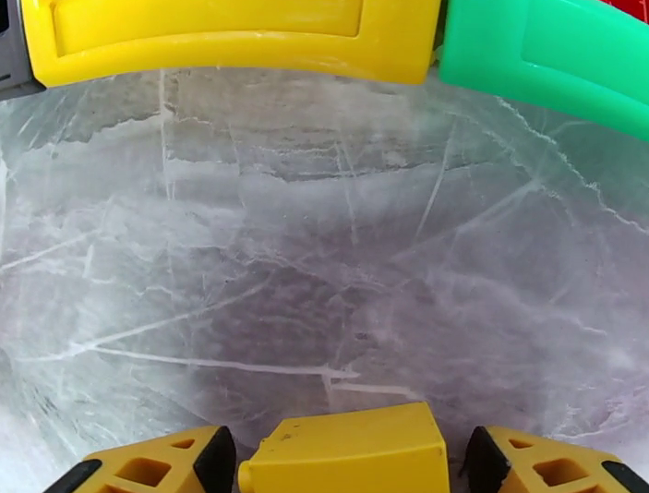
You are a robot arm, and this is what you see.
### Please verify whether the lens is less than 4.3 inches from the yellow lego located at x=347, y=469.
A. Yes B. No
A

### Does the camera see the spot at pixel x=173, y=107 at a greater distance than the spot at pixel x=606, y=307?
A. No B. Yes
B

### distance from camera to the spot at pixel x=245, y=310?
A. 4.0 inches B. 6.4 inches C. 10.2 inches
A

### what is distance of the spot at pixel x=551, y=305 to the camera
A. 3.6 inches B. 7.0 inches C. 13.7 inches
A

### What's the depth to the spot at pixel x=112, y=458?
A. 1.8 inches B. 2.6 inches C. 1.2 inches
B

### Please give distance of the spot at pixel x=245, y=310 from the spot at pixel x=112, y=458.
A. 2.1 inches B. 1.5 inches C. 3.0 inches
A

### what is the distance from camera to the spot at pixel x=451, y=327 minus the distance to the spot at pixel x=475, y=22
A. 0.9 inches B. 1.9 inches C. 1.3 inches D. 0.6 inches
C

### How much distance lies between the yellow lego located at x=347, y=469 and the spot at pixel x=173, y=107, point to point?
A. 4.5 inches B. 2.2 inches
A

